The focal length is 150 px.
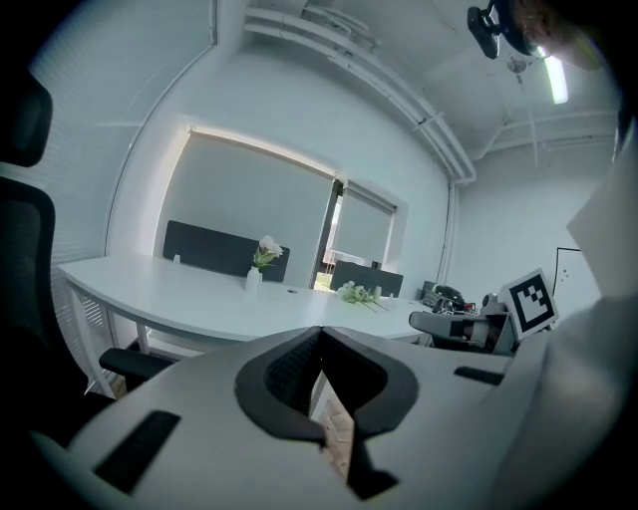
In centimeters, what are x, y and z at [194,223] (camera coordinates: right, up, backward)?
(-85.6, 22.1, -85.4)

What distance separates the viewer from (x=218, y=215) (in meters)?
0.916

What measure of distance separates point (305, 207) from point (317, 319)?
861 millimetres

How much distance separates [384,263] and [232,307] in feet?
4.971

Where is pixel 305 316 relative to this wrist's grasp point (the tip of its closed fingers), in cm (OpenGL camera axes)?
(-6.3, -19.8, -48.2)

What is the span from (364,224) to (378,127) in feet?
3.529

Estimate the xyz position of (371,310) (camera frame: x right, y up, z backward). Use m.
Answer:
(0.322, -0.337, -0.864)

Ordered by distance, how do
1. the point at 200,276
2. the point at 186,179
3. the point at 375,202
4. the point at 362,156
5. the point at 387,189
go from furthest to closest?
the point at 375,202, the point at 387,189, the point at 362,156, the point at 186,179, the point at 200,276

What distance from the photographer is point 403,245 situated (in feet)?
4.691

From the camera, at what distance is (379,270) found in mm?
1227

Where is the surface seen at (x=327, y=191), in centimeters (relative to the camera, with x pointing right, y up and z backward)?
(7.3, 54.2, -121.4)

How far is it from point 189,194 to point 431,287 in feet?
7.435

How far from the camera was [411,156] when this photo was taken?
1436 millimetres

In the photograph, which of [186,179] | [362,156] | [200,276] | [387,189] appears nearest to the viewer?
[200,276]

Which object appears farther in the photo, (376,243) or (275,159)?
(376,243)

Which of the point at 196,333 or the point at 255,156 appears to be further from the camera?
the point at 255,156

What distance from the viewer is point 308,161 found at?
111.1 cm

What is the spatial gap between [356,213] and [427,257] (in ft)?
3.724

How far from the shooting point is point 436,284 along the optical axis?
132.0 cm

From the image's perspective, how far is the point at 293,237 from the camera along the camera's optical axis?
114.0cm

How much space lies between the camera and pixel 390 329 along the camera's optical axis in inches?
24.43

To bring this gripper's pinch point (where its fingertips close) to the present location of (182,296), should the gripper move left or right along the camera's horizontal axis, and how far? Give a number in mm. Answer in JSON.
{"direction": "left", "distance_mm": 493}

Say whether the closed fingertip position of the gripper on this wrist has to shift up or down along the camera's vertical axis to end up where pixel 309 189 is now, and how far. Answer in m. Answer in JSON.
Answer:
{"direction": "up", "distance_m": 0.585}

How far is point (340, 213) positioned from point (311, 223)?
30.9cm

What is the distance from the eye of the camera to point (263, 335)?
0.385 m

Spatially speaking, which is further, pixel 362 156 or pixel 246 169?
pixel 362 156

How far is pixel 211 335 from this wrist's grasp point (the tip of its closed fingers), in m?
0.401
